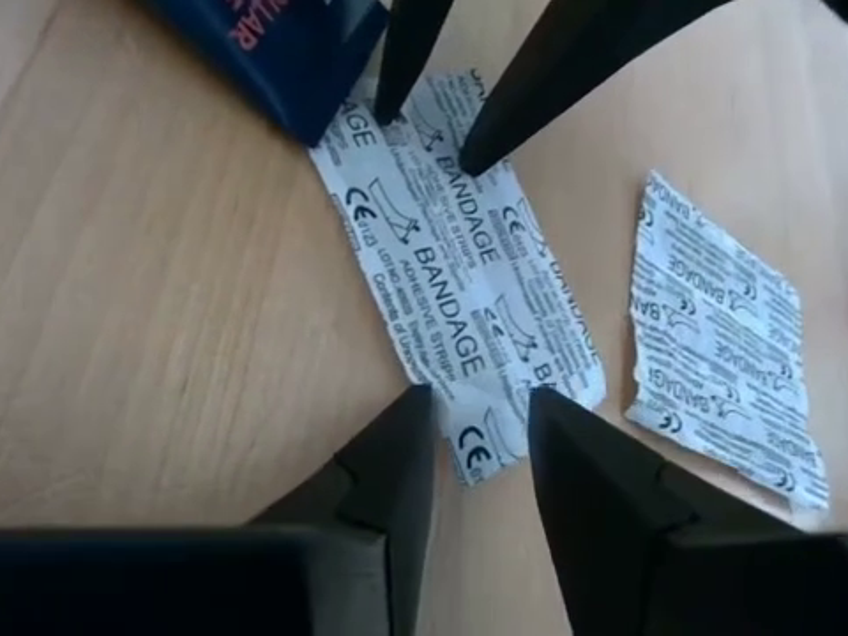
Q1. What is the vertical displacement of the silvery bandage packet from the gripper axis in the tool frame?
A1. 0.8 inches up

